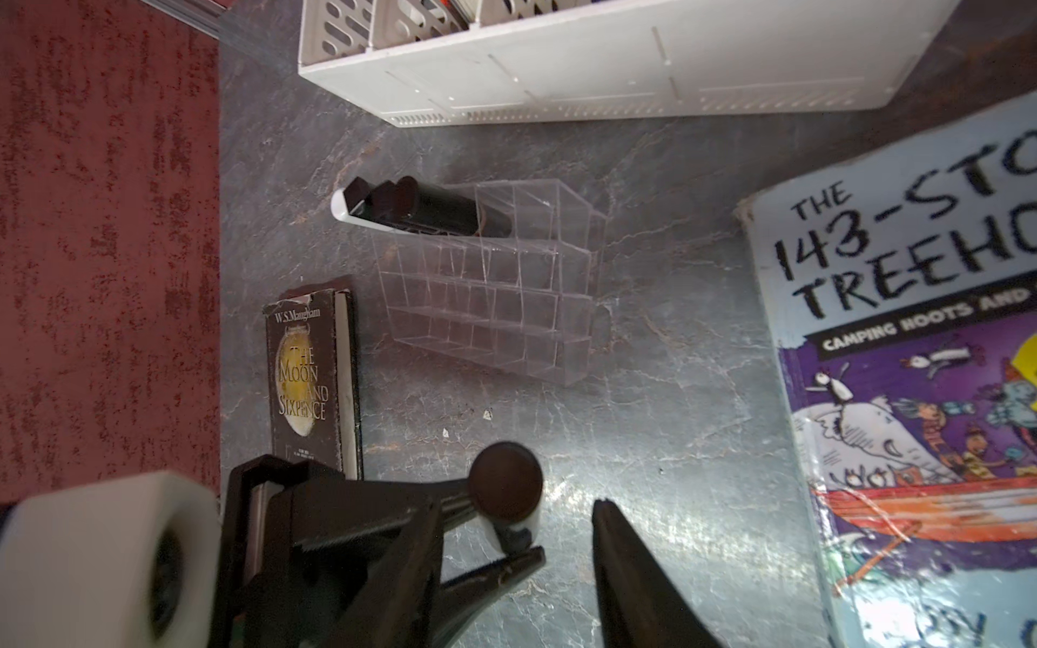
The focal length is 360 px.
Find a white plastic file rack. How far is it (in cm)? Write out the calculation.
Position in the image: (562, 72)
Edges: (297, 63), (916, 63)
Size in pixels = 916 - 297 = 619 px
Real size ≈ 32.8 cm
Depth = focal length * real size / size in pixels = 360 * 32.8 / 619 = 19.1 cm
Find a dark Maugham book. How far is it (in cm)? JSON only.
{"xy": [306, 382], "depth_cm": 38.3}
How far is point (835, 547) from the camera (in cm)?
15.3
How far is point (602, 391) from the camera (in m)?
0.230
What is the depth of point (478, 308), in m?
0.280
